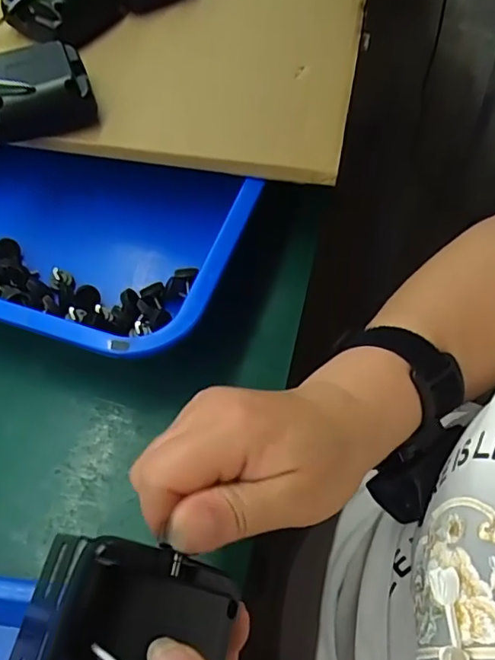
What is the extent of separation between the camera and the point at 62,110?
0.36 metres

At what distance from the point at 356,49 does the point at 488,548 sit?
0.38 meters

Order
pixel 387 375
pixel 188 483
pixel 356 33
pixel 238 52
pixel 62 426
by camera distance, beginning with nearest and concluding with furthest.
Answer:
pixel 188 483, pixel 387 375, pixel 62 426, pixel 238 52, pixel 356 33

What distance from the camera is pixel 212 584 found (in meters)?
0.20

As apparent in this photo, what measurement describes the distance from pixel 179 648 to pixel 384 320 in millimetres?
203

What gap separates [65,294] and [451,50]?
74.7 cm

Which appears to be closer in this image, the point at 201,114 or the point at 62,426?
the point at 62,426

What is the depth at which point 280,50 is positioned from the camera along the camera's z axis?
0.42 meters

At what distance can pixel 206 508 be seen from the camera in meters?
0.19

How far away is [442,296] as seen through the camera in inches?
12.19

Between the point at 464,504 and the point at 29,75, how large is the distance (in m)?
0.35

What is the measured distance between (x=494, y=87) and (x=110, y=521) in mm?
951

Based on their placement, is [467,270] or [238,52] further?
[238,52]

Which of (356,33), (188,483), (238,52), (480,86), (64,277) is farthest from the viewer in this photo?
(480,86)

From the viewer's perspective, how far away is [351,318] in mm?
1396

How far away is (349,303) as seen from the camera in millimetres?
1374

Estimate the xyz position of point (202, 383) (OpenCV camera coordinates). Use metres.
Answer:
(-0.029, 0.035, 0.337)

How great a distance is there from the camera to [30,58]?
0.37m

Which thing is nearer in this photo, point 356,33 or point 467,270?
point 467,270

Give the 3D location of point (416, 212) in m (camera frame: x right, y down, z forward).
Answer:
(0.350, -0.238, 1.170)

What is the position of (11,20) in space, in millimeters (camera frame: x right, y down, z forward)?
(-180, -231, 433)

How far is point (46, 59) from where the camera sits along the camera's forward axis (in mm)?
371

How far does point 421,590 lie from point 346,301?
1.16 m
